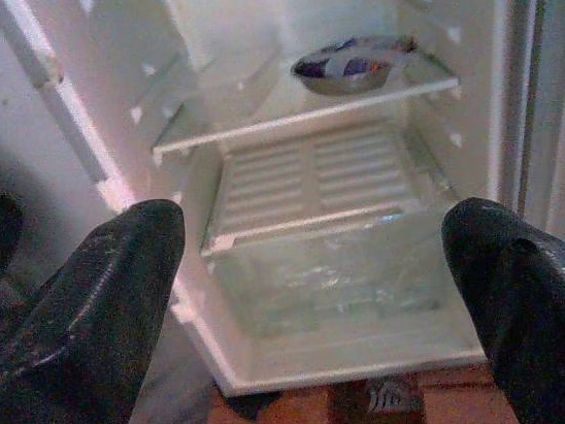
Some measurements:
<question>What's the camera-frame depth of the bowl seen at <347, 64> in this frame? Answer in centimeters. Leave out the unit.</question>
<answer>49.9</answer>
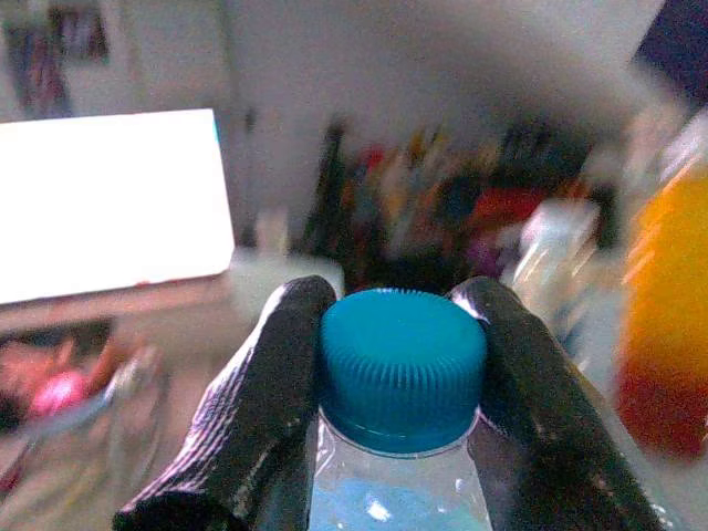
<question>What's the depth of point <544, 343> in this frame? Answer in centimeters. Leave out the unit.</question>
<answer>7.0</answer>
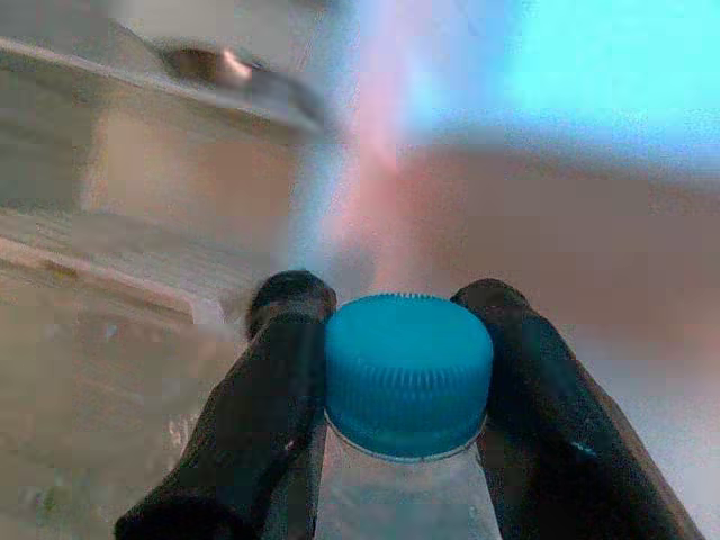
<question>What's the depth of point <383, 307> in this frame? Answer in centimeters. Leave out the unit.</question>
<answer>8.3</answer>
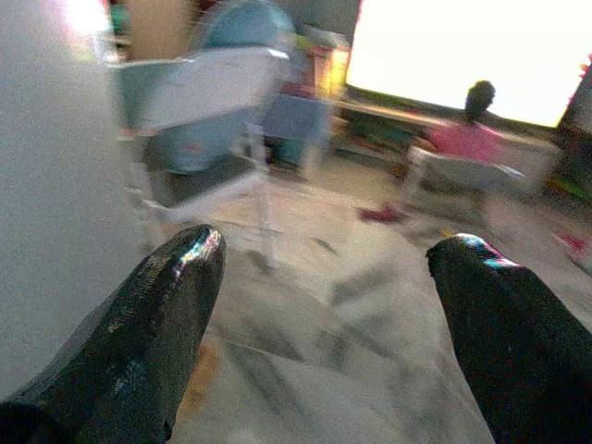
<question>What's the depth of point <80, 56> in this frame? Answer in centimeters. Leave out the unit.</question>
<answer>47.0</answer>
